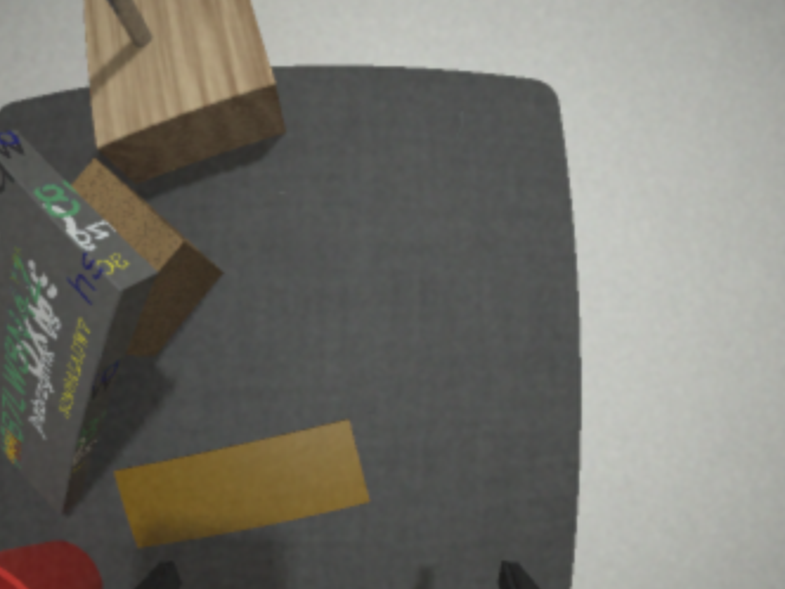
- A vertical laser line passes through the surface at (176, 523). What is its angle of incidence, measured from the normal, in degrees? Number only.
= 0
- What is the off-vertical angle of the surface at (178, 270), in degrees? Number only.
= 0
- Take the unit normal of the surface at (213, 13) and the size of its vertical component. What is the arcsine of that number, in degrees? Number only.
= 90
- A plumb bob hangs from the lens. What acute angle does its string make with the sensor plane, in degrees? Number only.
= 80
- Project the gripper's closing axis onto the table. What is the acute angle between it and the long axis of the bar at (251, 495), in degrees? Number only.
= 13
